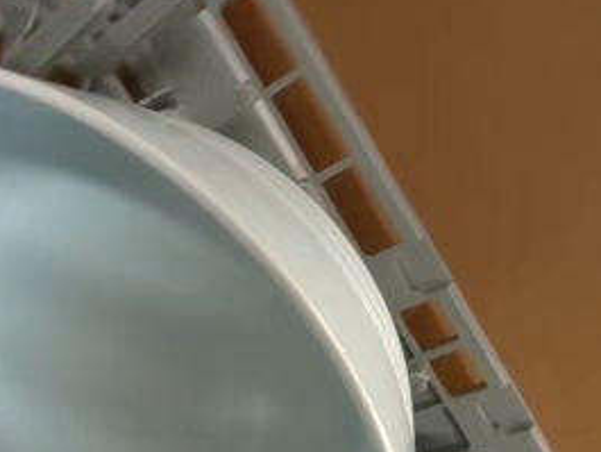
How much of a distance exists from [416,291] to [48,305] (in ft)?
0.847

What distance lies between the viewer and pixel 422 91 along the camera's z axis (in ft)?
1.528

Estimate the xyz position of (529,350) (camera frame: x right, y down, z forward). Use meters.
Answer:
(0.161, 0.087, 0.497)

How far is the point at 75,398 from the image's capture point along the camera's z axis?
15.6cm

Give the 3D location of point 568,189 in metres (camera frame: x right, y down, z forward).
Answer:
(0.169, -0.023, 0.446)

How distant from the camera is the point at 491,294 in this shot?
0.494 m

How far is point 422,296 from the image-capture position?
0.382 m

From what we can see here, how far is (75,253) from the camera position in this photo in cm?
14.7

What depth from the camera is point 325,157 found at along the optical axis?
1.301ft

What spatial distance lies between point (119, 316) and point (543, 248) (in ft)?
1.214

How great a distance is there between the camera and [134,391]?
0.157m

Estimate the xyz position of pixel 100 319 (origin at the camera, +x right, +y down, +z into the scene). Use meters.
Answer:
(-0.039, 0.018, 0.152)

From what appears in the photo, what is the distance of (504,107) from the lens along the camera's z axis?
0.446 meters

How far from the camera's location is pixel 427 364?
0.391m

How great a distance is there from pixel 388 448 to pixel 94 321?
3.51 inches
